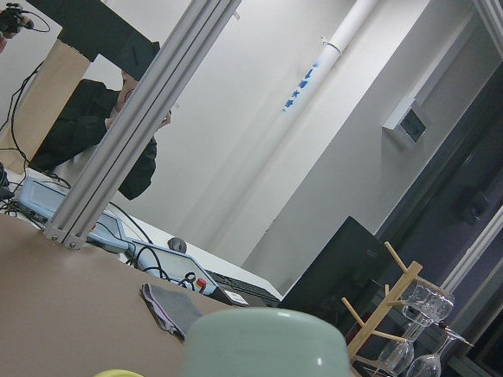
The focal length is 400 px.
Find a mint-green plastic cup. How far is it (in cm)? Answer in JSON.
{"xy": [255, 361], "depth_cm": 10.9}
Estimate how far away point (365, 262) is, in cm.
127.0
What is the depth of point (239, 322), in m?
0.118
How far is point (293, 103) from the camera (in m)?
2.762
